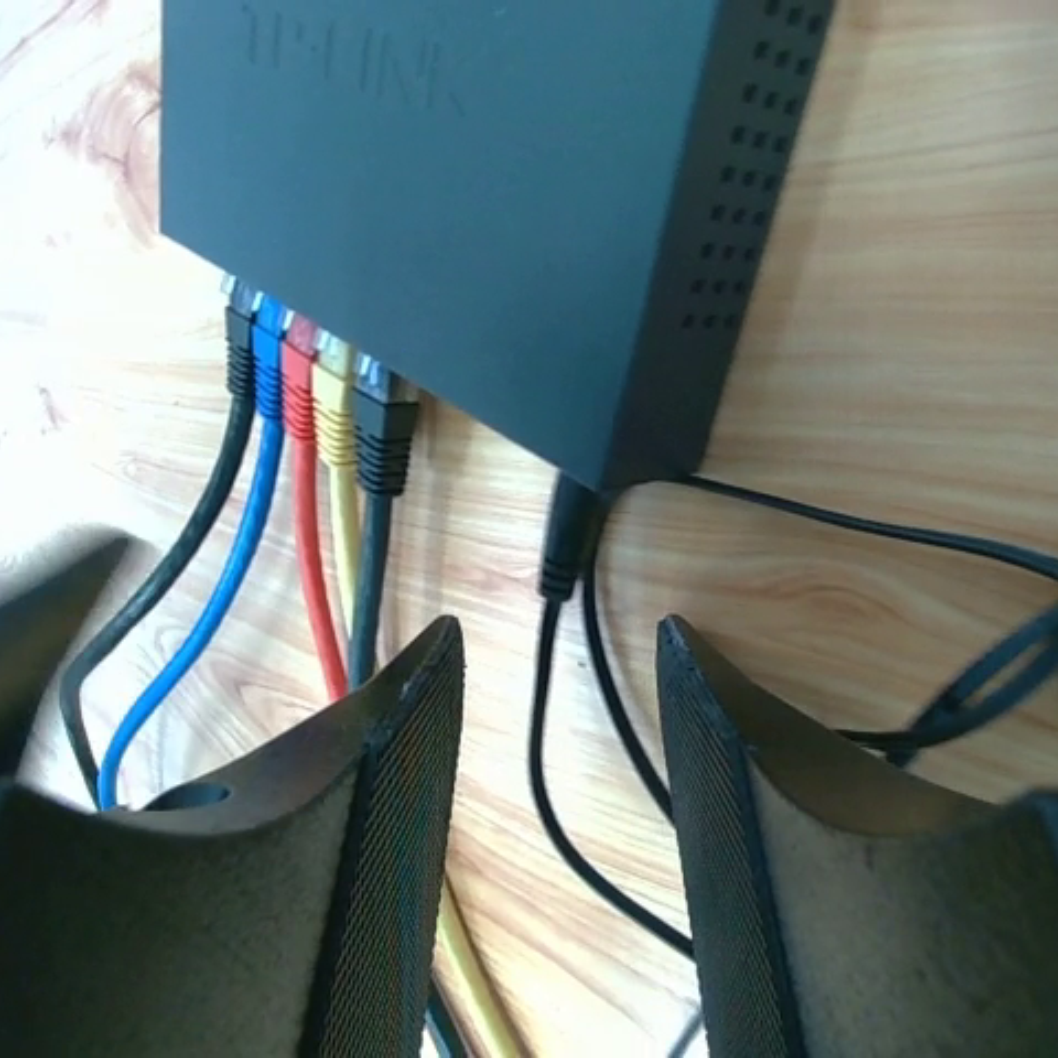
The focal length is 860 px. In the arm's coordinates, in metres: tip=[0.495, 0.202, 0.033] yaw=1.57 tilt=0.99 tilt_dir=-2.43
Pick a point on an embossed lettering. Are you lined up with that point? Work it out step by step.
Embossed lettering: pixel (355, 67)
Spot straight below the gripper: (616, 624)
Gap right in the picture ≈ -0.036 m
Gap up in the picture ≈ 0.099 m
Picture right, in the arm's axes = (cos(yaw), sin(yaw)) = (cos(1.57), sin(1.57)) = (0.001, 1.000)
Picture up, in the arm's axes = (-sin(yaw), cos(yaw)) = (-1.000, 0.001)
Move = gap right * picture right + gap up * picture up = -0.036 * (0.001, 1.000) + 0.099 * (-1.000, 0.001) = (-0.099, -0.036) m
New position = tip + move = (0.495, 0.202) + (-0.099, -0.036) = (0.396, 0.166) m
Distance to move = sqrt((-0.099)^2 + (-0.036)^2) = 0.105 m
Lined up (within 0.02 m)? 0.105 >= 0.02, so no
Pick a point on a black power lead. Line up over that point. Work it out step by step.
Black power lead: pixel (563, 541)
Spot straight below the gripper: (616, 624)
Gap right in the picture ≈ 0.000 m
Gap up in the picture ≈ 0.018 m
Picture right, in the arm's axes = (cos(yaw), sin(yaw)) = (cos(1.57), sin(1.57)) = (0.001, 1.000)
Picture up, in the arm's axes = (-sin(yaw), cos(yaw)) = (-1.000, 0.001)
Move = gap right * picture right + gap up * picture up = 0.000 * (0.001, 1.000) + 0.018 * (-1.000, 0.001) = (-0.018, 0.000) m
New position = tip + move = (0.495, 0.202) + (-0.018, 0.000) = (0.477, 0.202) m
Distance to move = sqrt((-0.018)^2 + 0.000^2) = 0.018 m
Lined up before the move (within 0.02 m)? 0.018 < 0.02, so yes
